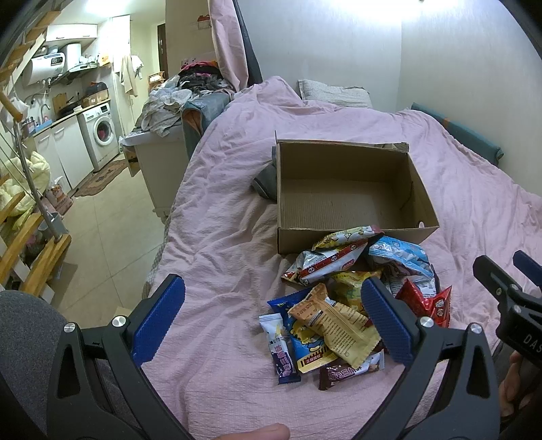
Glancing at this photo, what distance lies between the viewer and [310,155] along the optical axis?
39.2 cm

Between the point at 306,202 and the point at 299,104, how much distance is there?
87.3 centimetres

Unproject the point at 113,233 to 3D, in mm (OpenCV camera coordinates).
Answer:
(-1038, 102, 1076)

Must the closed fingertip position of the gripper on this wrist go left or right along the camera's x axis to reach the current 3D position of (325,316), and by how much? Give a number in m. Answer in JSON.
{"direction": "right", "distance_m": 0.059}

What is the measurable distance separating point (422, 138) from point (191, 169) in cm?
109.8

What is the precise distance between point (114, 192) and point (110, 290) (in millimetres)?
1068

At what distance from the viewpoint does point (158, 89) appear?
79.7 cm

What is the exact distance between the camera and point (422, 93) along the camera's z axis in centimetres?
114.7

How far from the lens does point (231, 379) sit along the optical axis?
17.7 cm

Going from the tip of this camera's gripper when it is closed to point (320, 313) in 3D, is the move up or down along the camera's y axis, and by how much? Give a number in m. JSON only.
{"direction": "down", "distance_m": 0.072}

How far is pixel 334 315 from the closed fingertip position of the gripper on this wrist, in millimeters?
125

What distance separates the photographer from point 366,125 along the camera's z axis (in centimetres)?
93.5

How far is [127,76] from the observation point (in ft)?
5.947

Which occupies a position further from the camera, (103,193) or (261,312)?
(103,193)

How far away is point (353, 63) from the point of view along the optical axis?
1.349m

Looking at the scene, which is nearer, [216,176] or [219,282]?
[219,282]

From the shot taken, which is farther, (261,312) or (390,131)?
(390,131)

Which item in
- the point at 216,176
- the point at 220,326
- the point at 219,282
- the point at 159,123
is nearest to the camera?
the point at 220,326

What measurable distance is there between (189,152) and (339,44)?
5.384ft

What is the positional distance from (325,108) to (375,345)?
1224 millimetres

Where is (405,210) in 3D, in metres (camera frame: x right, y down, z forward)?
(0.286, -0.014, 0.381)

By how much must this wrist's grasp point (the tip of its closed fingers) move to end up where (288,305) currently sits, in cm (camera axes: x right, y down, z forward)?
(2.0, 7.2, 10.8)

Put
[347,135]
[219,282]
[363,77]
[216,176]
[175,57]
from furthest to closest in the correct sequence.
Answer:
[363,77] > [175,57] > [347,135] > [216,176] > [219,282]

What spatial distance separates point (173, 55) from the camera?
3.802 feet

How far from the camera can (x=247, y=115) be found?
696 mm

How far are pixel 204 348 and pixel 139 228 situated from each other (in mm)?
1158

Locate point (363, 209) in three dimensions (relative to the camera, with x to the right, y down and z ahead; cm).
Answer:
(19.2, -1.7, 40.7)
